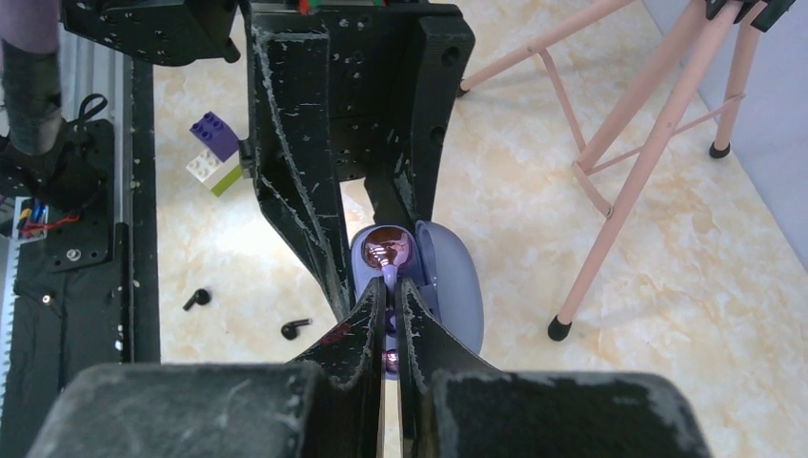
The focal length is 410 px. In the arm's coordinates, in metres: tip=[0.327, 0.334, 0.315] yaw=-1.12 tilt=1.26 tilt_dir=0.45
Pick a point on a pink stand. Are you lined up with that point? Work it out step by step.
Pink stand: at (699, 33)
Where the gripper would land if lowered straight down: (395, 362)
Offset right in the image ≈ 0.188 m
Offset up in the image ≈ 0.171 m
Image right, in the arm's axes = (cos(yaw), sin(yaw)) = (cos(-1.12), sin(-1.12)) = (0.436, -0.900)
Image up, in the arm's axes = (-sin(yaw), cos(yaw)) = (0.900, 0.436)
Move = offset right × image right + offset up × image up = 0.188 × (0.436, -0.900) + 0.171 × (0.900, 0.436) = (0.236, -0.095) m
Target = tip + move = (0.327, 0.334) + (0.236, -0.095) = (0.563, 0.239) m
Length of the move = √(0.236² + (-0.095)²) = 0.254 m
Lined up (within 0.02 m)? 0.254 ≥ 0.02, so no
